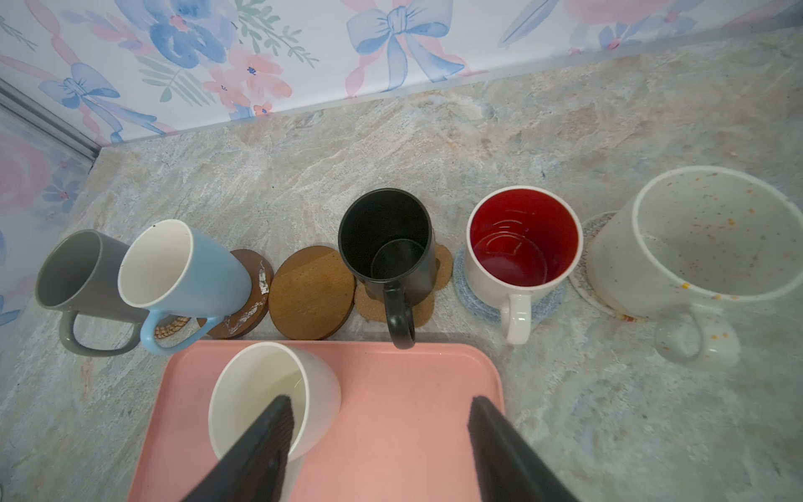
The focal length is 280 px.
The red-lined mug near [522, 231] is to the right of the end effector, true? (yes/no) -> yes
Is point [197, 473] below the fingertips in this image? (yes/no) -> yes
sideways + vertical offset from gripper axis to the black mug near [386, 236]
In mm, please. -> right by 10, then down by 42
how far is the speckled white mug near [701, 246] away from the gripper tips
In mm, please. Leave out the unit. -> 300
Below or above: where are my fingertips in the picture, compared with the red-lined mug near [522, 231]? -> below
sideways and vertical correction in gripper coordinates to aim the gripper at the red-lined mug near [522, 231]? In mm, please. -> right by 144, then down by 22
